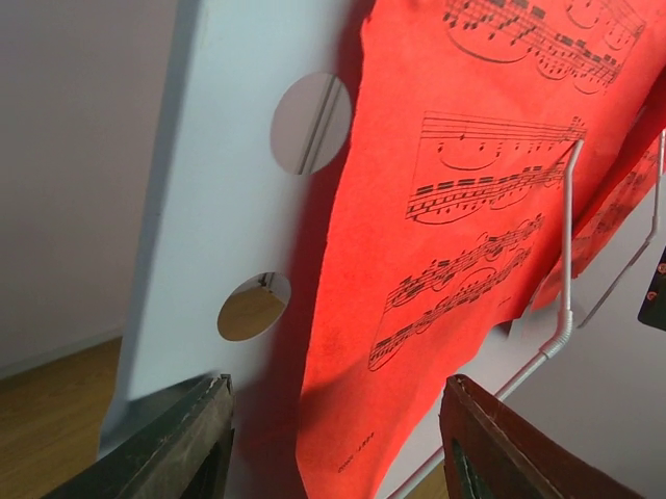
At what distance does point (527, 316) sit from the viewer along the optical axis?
0.287m

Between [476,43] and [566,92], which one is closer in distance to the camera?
[476,43]

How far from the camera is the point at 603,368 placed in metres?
0.694

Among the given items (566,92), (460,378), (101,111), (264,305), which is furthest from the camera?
(264,305)

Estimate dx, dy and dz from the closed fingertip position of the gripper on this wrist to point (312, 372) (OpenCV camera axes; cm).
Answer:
(-0.5, -0.6, 0.3)

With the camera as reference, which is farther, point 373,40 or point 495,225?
point 495,225

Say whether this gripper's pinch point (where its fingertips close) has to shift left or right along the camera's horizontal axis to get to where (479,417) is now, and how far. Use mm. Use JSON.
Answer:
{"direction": "right", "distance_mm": 25}

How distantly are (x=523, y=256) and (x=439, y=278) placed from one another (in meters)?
0.113

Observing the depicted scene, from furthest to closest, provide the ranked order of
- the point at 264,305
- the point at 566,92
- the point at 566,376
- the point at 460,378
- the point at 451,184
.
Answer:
the point at 264,305 > the point at 566,376 > the point at 566,92 > the point at 451,184 > the point at 460,378

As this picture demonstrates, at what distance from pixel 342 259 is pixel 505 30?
72 millimetres

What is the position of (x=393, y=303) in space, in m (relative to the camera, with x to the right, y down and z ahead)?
(0.018, 0.014, 0.116)

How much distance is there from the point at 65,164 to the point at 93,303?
253 mm

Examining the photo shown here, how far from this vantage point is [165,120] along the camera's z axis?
0.205ft

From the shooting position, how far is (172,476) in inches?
2.47

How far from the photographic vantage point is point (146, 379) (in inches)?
3.19

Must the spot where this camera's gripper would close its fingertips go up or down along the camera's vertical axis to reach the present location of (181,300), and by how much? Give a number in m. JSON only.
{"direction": "up", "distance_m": 0.025}

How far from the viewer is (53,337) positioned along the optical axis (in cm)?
64.2

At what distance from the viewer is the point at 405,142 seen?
0.090 meters

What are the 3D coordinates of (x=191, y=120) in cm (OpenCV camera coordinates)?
(-2.1, -2.0, 6.2)

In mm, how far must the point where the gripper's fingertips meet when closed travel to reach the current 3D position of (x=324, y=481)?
37

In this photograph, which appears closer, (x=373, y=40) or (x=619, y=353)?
(x=373, y=40)

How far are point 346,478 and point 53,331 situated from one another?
2.221ft

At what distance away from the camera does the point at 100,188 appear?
575 millimetres

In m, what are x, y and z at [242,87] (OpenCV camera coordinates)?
(-0.014, -0.027, 0.065)

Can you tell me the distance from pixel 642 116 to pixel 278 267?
23.1cm

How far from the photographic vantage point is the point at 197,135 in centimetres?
6.4

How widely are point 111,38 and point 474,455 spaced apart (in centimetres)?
57.7
